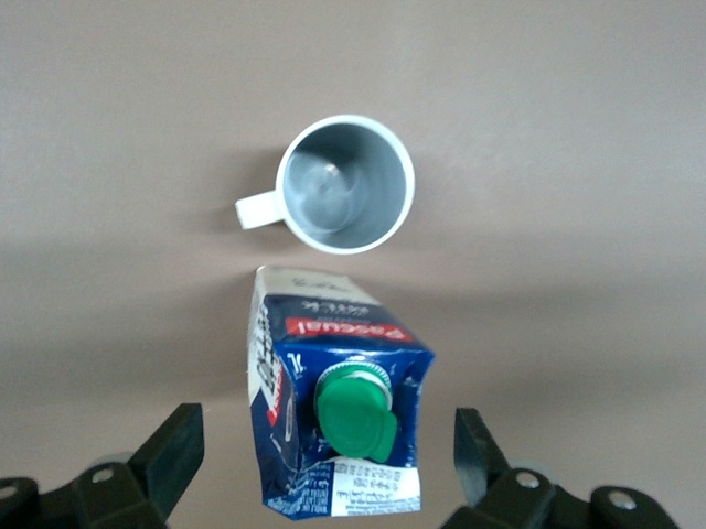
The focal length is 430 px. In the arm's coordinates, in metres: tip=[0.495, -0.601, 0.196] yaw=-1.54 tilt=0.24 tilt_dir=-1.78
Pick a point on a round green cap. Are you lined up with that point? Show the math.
Round green cap: pixel (355, 410)
Going straight down, the gripper lands at: (329, 430)
Offset right in the picture ≈ 0.008 m
Offset up in the picture ≈ 0.012 m
Picture right, in the arm's axes = (cos(yaw), sin(yaw)) = (cos(-1.54), sin(-1.54)) = (0.031, -1.000)
Picture up, in the arm's axes = (-sin(yaw), cos(yaw)) = (1.000, 0.031)
Move = offset right * picture right + offset up * picture up = 0.008 * (0.031, -1.000) + 0.012 * (1.000, 0.031) = (0.012, -0.008) m
Target = tip + move = (0.495, -0.601) + (0.012, -0.008) = (0.507, -0.609) m
Length of the move = sqrt(0.012^2 + (-0.008)^2) = 0.014 m
Lined up (within 0.02 m)? 0.014 < 0.02, so yes
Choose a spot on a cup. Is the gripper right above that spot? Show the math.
Cup: pixel (343, 185)
Going straight down, the gripper lands at: (329, 430)
Offset right in the picture ≈ 0.048 m
Offset up in the picture ≈ 0.103 m
Picture right, in the arm's axes = (cos(yaw), sin(yaw)) = (cos(-1.54), sin(-1.54)) = (0.031, -1.000)
Picture up, in the arm's axes = (-sin(yaw), cos(yaw)) = (1.000, 0.031)
Move = offset right * picture right + offset up * picture up = 0.048 * (0.031, -1.000) + 0.103 * (1.000, 0.031) = (0.104, -0.045) m
Target = tip + move = (0.495, -0.601) + (0.104, -0.045) = (0.599, -0.646) m
Length of the move = sqrt(0.104^2 + (-0.045)^2) = 0.113 m
Lined up (within 0.02 m)? 0.113 >= 0.02, so no
